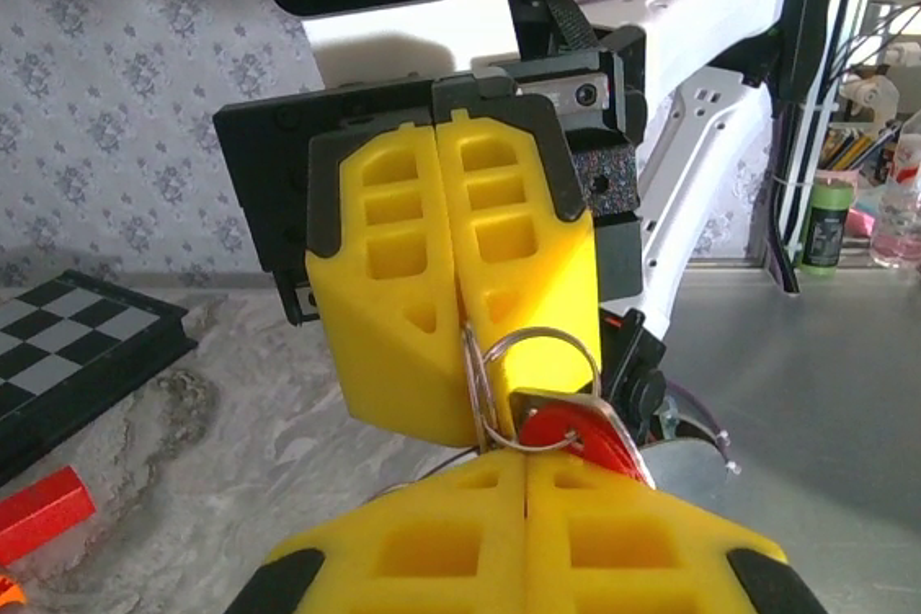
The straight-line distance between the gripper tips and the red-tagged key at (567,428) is 1.4 centimetres.
